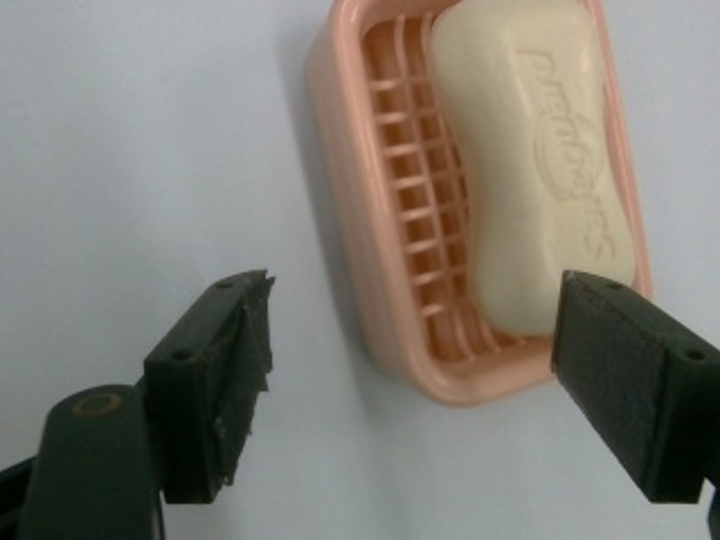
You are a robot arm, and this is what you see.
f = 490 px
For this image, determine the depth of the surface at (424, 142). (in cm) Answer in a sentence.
The z-distance from the camera to the surface at (424, 142) is 14.5 cm.
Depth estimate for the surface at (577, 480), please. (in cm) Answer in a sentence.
The distance from the camera to the surface at (577, 480) is 18.4 cm.
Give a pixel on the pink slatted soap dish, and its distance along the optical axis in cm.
(388, 226), 12.6 cm
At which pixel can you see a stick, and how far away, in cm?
There isn't a stick in this view.
